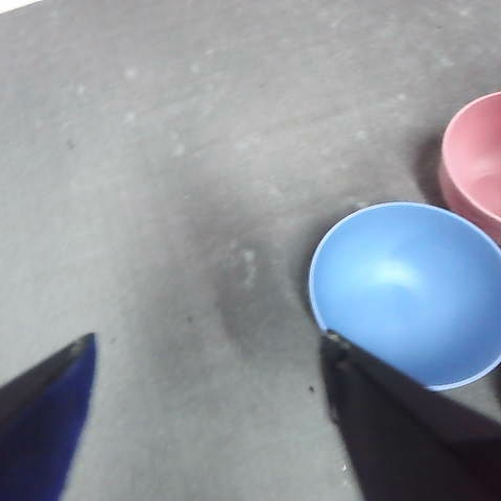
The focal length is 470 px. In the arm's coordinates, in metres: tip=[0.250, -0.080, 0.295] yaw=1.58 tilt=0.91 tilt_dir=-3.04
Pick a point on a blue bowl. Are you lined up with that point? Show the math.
Blue bowl: pixel (416, 292)
Going straight down, the gripper lands at: (253, 472)
Offset right in the image ≈ 0.150 m
Offset up in the image ≈ 0.139 m
Image right, in the arm's axes = (cos(yaw), sin(yaw)) = (cos(1.58), sin(1.58)) = (-0.009, 1.000)
Image up, in the arm's axes = (-sin(yaw), cos(yaw)) = (-1.000, -0.009)
Move = offset right × image right + offset up × image up = 0.150 × (-0.009, 1.000) + 0.139 × (-1.000, -0.009) = (-0.140, 0.149) m
Goal = tip + move = (0.250, -0.080) + (-0.140, 0.149) = (0.110, 0.069) m
Distance to move = √((-0.140)² + 0.149²) = 0.204 m
Lined up (within 0.02 m)? 0.204 ≥ 0.02, so no
